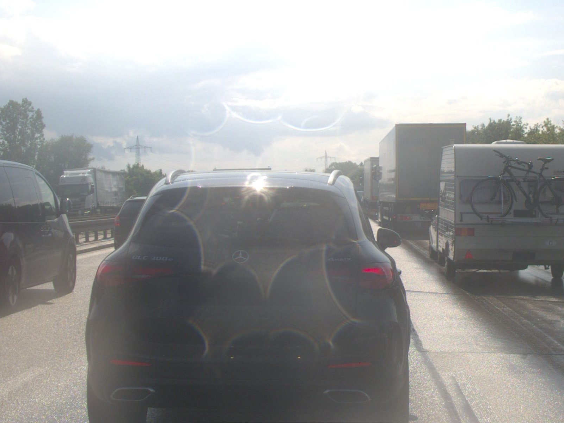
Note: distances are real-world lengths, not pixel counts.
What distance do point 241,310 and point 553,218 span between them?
46.7 ft

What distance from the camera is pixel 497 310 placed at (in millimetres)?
19992

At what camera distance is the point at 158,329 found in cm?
629

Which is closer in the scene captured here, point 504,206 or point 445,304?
point 445,304

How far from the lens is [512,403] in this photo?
8841 mm

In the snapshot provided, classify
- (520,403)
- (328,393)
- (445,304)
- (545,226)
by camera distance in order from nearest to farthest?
(328,393)
(520,403)
(445,304)
(545,226)

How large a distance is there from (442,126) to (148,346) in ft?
124

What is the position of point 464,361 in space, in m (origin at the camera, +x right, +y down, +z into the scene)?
(1.65, 1.35, 10.92)

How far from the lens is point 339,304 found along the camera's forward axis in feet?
20.8

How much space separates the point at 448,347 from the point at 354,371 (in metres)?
5.73

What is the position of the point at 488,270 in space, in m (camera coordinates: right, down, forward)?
(3.43, 0.97, 20.03)

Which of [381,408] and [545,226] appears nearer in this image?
[381,408]

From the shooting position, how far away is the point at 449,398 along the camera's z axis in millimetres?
9226

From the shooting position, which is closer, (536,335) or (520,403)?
(520,403)

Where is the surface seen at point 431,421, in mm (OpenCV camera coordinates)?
(977, 1363, 7896)

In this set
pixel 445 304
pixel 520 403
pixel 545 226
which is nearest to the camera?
pixel 520 403

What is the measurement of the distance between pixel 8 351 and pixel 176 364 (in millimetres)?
5603

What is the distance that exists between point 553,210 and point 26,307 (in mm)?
8630

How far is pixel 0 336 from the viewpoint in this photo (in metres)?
12.8

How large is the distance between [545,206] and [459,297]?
107 inches

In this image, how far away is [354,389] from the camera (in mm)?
6268

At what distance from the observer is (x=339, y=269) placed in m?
6.39

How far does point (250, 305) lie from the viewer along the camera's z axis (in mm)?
6308
